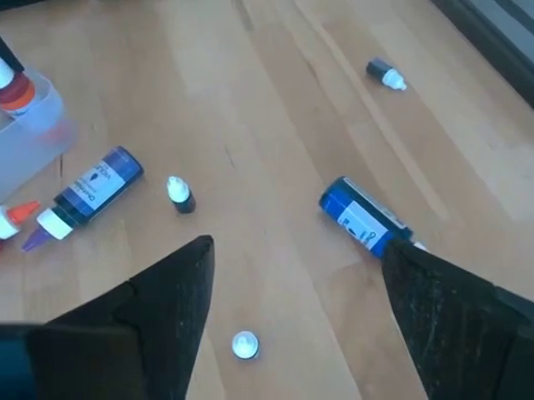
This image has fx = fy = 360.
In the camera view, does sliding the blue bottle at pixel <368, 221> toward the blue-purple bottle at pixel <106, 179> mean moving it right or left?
left
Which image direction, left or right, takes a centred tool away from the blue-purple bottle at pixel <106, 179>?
right
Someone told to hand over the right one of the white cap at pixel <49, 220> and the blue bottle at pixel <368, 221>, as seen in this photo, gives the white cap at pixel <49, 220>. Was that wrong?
yes
